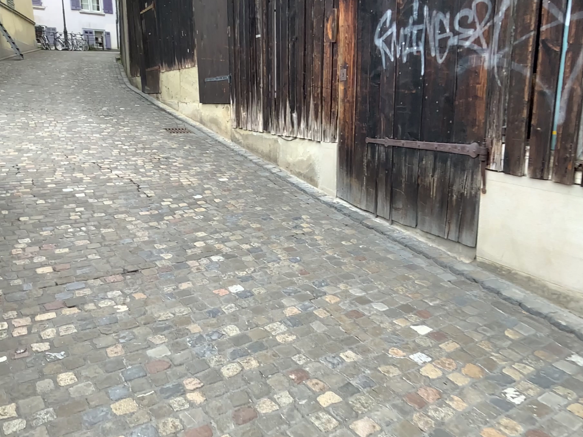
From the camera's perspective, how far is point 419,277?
3.41m

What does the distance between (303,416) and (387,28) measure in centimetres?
314

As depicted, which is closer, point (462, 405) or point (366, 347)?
point (462, 405)

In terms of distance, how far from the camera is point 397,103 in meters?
4.07

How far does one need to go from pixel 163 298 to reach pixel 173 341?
0.49m

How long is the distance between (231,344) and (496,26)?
2437mm

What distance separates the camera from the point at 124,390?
218 cm

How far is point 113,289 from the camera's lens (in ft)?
10.1

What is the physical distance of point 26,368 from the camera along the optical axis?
2288mm

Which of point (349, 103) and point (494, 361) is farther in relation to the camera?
point (349, 103)

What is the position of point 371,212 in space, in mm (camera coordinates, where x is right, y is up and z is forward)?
(717, 59, 4633)

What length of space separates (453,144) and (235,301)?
1.84m

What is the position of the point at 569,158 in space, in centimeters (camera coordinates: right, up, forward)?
(151, 32, 280)

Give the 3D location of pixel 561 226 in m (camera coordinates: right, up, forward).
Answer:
(1.51, -0.04, 2.88)

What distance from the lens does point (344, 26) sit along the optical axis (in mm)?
4635

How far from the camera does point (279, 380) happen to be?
229 centimetres

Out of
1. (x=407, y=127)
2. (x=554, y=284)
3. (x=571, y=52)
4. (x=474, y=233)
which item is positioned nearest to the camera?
(x=571, y=52)

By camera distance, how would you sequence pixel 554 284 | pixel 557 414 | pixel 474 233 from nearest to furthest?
pixel 557 414 → pixel 554 284 → pixel 474 233

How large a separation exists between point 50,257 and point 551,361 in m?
3.08

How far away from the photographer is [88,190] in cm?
498

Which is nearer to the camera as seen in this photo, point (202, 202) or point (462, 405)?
point (462, 405)

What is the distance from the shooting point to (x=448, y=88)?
3.55 meters

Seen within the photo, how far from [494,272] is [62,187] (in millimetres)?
3956
